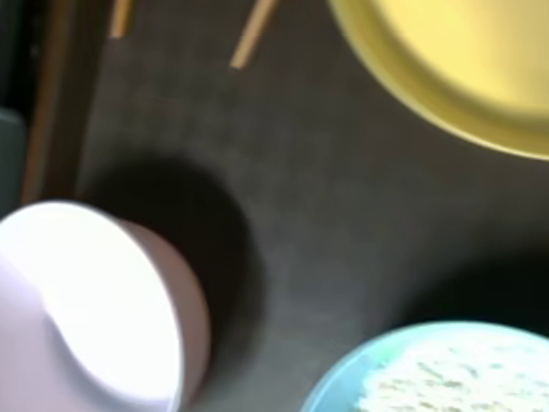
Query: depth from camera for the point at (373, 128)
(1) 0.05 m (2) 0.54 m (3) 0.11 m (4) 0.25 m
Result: (4) 0.25 m
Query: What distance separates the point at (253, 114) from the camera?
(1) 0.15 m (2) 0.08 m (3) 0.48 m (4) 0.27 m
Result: (4) 0.27 m
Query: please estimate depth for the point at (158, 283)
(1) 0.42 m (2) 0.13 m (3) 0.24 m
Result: (3) 0.24 m
